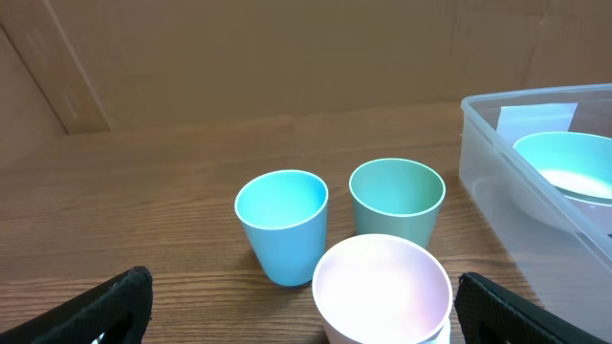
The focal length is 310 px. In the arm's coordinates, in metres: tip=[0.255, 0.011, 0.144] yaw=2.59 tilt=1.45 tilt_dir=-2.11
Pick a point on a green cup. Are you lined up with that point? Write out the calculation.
Green cup: at (398, 189)
Spot straight below the gripper: below the picture
Gap right in the picture ≈ 0.078 m
Gap up in the picture ≈ 0.176 m
Picture right, in the arm's axes = (cos(yaw), sin(yaw)) = (cos(2.59), sin(2.59)) = (-0.852, 0.524)
Picture up, in the arm's axes = (-sin(yaw), cos(yaw)) = (-0.524, -0.852)
Move = gap right × picture right + gap up × picture up = 0.078 × (-0.852, 0.524) + 0.176 × (-0.524, -0.852) = (-0.159, -0.109) m
Target = tip + move = (0.255, 0.011) + (-0.159, -0.109) = (0.096, -0.098) m
Distance to move = √((-0.159)² + (-0.109)²) = 0.193 m
Lined up (within 0.02 m)? 0.193 ≥ 0.02, so no
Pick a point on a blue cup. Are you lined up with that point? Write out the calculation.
Blue cup: at (281, 200)
Spot straight below the gripper: below the picture
Gap right in the picture ≈ -0.031 m
Gap up in the picture ≈ 0.167 m
Picture right, in the arm's axes = (cos(yaw), sin(yaw)) = (cos(2.59), sin(2.59)) = (-0.852, 0.524)
Picture up, in the arm's axes = (-sin(yaw), cos(yaw)) = (-0.524, -0.852)
Move = gap right × picture right + gap up × picture up = -0.031 × (-0.852, 0.524) + 0.167 × (-0.524, -0.852) = (-0.061, -0.159) m
Target = tip + move = (0.255, 0.011) + (-0.061, -0.159) = (0.194, -0.148) m
Distance to move = √((-0.061)² + (-0.159)²) = 0.170 m
Lined up (within 0.02 m)? 0.170 ≥ 0.02, so no
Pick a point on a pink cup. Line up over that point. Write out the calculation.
Pink cup: at (381, 282)
Spot straight below the gripper: below the picture
Gap right in the picture ≈ 0.044 m
Gap up in the picture ≈ 0.080 m
Picture right, in the arm's axes = (cos(yaw), sin(yaw)) = (cos(2.59), sin(2.59)) = (-0.852, 0.524)
Picture up, in the arm's axes = (-sin(yaw), cos(yaw)) = (-0.524, -0.852)
Move = gap right × picture right + gap up × picture up = 0.044 × (-0.852, 0.524) + 0.080 × (-0.524, -0.852) = (-0.079, -0.045) m
Target = tip + move = (0.255, 0.011) + (-0.079, -0.045) = (0.176, -0.034) m
Distance to move = √((-0.079)² + (-0.045)²) = 0.091 m
Already lined up (within 0.02 m)? 0.091 ≥ 0.02, so no
